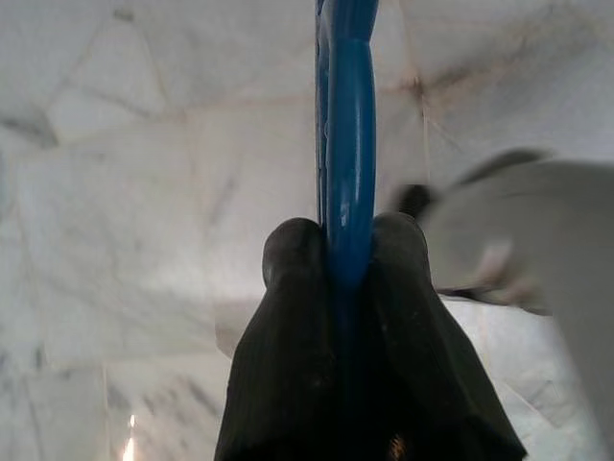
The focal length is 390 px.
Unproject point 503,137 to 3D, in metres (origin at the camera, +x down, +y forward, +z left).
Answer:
(-0.139, 0.564, -0.288)

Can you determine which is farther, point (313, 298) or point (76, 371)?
point (76, 371)

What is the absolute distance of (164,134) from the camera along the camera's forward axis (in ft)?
2.033

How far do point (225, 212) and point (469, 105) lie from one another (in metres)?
0.406

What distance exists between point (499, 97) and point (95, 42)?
632 mm

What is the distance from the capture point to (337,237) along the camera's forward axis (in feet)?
0.238

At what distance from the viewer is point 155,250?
0.649m

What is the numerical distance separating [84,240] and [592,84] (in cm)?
84.1

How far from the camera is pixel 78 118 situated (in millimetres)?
642

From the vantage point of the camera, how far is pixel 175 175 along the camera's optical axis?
626 mm

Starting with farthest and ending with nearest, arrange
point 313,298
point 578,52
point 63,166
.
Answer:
point 63,166
point 578,52
point 313,298

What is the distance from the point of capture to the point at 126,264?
660 mm

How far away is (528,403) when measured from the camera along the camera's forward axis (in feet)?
2.005

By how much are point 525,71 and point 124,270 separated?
706 millimetres

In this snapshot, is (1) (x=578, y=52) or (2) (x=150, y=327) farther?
(2) (x=150, y=327)

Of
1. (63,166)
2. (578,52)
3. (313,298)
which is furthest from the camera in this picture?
(63,166)

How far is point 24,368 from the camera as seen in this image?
2.366ft

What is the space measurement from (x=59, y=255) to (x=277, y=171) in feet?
1.389

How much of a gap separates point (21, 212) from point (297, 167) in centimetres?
51.3

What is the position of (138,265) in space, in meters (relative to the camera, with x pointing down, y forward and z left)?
(0.057, 0.657, 0.289)

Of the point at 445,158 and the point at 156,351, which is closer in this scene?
the point at 445,158

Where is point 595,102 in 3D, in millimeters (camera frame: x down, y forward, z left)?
(-188, 552, -416)

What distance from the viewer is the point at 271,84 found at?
57.7cm
